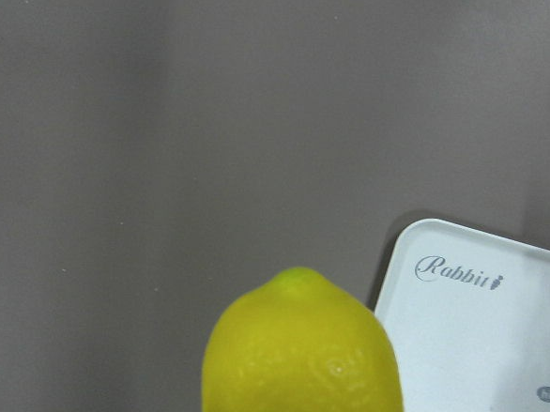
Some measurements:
[INFO] real distance point 292,75 to point 444,248: 22.7 cm
[INFO] point 14,170 camera range: 42.7 cm
[INFO] sensor-to-point 360,12 distance: 42.3 cm
[INFO] depth at point 198,282: 43.4 cm
[INFO] lens-to-point 292,75 distance: 42.5 cm
[INFO] distance point 360,12 to point 389,16: 2.7 cm
